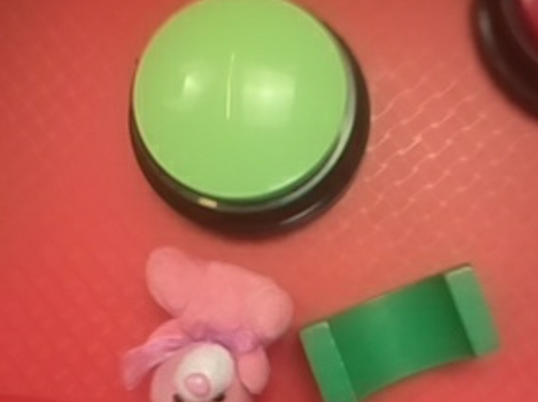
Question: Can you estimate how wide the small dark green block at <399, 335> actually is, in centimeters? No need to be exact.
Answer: I'd say 3 centimeters.

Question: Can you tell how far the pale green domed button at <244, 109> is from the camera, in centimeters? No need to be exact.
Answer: It's about 20 centimeters away.

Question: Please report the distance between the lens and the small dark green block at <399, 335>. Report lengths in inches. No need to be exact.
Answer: That's 9 inches.

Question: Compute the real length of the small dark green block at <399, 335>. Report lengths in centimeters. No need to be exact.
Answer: That's around 6 centimeters.

